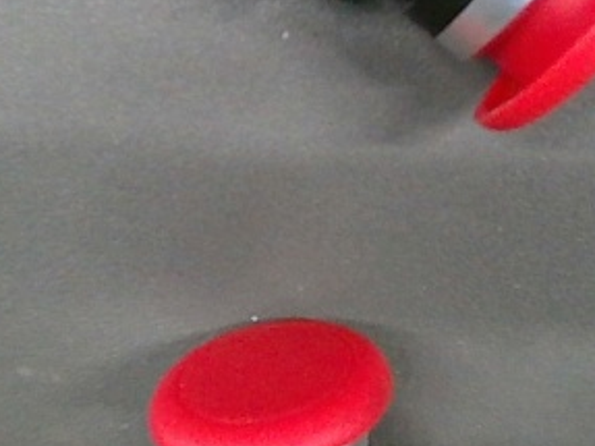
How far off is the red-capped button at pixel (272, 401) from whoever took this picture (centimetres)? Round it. Depth: 12cm.
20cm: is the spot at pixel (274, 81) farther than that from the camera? No.
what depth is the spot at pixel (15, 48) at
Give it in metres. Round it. I'd say 0.13m.
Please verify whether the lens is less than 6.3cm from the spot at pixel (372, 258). No.
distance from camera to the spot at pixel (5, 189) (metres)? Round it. The spot at pixel (5, 189) sits about 0.14m away.
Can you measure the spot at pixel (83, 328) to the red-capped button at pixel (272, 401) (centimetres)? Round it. I'd say 4cm.
